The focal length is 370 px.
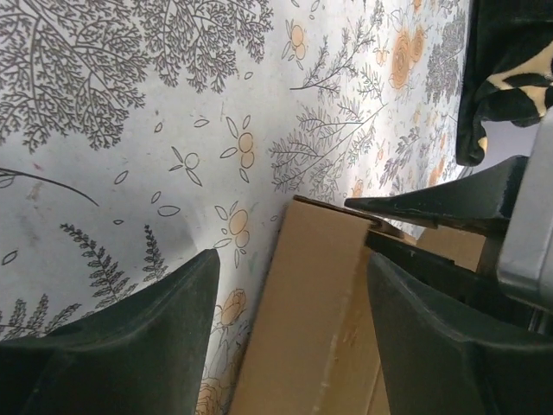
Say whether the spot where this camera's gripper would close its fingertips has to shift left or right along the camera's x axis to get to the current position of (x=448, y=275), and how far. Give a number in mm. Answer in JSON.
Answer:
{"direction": "right", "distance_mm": 57}

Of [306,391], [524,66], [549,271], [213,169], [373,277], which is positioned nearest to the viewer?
[549,271]

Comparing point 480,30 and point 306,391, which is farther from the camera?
point 480,30

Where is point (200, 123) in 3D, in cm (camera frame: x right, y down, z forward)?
(-2.9, -3.2, 14.5)

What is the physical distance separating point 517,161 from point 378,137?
0.604 ft

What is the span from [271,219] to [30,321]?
0.114m

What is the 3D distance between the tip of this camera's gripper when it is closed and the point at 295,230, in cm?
4.6

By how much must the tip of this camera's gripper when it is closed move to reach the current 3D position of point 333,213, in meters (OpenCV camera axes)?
(0.021, -0.018, 0.033)

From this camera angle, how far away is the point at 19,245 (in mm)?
104

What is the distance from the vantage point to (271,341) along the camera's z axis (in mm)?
193

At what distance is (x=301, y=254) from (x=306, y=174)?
51mm

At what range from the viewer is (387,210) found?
0.604ft

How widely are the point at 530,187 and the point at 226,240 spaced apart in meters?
0.126

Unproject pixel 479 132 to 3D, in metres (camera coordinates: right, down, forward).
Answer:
(0.301, -0.111, 0.532)

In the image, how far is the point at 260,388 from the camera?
0.193 meters

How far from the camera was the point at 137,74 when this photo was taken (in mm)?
120

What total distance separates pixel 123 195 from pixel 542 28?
50.9cm

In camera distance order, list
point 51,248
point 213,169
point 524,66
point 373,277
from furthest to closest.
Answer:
point 524,66
point 213,169
point 373,277
point 51,248

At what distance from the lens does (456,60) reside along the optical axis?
447 mm

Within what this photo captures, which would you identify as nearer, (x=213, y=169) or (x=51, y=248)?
(x=51, y=248)

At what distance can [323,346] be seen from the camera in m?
0.175

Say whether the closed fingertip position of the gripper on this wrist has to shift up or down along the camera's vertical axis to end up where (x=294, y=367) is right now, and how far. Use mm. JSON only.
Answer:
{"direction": "down", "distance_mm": 59}

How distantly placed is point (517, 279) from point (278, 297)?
0.456 feet

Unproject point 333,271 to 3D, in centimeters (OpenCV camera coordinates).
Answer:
(2.8, 3.1, 17.8)

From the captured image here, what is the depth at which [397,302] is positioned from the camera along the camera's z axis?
0.337 ft

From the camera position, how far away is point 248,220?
7.16 inches

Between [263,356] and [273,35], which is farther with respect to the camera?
[263,356]
